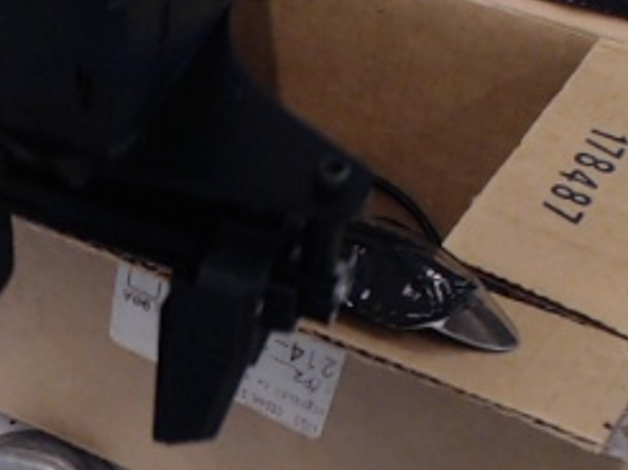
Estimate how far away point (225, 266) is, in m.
0.250
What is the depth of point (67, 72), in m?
0.234
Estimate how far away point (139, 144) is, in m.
0.246
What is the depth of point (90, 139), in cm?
24.2
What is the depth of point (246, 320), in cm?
25.5
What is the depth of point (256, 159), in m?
0.243
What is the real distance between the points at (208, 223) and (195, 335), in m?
0.019
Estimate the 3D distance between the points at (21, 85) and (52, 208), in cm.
3.3
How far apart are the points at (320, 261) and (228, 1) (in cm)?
4.9
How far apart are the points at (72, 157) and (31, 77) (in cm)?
1.4
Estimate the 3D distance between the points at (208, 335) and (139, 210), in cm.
2.4
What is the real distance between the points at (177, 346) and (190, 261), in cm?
1.7
